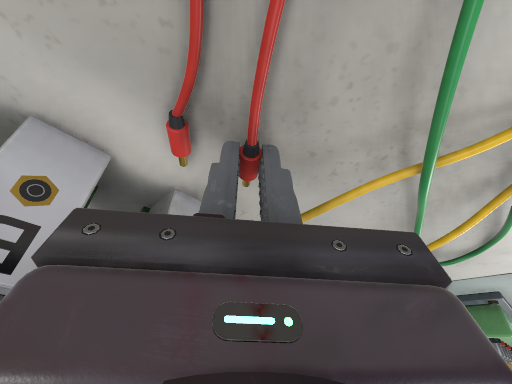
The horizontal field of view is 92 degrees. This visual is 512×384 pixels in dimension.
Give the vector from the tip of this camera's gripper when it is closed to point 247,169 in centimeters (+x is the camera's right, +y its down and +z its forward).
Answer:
(-0.1, 0.9, -0.7)

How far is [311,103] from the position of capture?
0.146 meters

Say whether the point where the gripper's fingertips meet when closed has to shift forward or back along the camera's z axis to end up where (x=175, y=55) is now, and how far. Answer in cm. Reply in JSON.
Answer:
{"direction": "back", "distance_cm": 3.4}

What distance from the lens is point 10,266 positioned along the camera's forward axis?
0.132 metres

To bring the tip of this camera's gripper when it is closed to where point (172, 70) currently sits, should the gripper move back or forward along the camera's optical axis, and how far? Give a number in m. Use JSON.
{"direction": "back", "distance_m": 0.027}

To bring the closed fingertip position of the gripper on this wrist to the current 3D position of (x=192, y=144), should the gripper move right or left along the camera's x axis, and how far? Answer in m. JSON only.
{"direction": "left", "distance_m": 0.042}

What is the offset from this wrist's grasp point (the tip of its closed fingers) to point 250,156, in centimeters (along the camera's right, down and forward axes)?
(0.1, 0.2, -1.6)

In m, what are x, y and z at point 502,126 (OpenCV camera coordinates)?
(0.149, -0.040, 0.150)

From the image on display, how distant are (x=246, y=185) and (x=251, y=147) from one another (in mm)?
45

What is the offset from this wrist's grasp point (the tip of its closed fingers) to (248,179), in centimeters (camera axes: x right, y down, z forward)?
(-0.1, 1.5, 0.3)

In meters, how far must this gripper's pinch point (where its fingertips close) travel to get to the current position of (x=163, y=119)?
0.062

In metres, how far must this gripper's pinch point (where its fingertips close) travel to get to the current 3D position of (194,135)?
0.044

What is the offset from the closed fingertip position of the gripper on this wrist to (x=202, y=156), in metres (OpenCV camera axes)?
(-0.037, -0.004, 0.028)

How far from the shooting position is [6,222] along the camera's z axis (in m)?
0.138

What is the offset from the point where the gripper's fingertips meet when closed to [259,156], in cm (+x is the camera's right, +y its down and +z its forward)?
(0.6, 0.2, -1.4)

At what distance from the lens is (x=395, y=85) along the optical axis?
134 mm

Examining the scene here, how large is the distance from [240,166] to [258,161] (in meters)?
0.013

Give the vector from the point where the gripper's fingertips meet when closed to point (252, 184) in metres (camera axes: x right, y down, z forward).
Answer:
(0.001, 0.017, 0.053)

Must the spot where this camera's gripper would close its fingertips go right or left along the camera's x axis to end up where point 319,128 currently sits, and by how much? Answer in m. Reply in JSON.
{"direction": "right", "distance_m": 0.045}
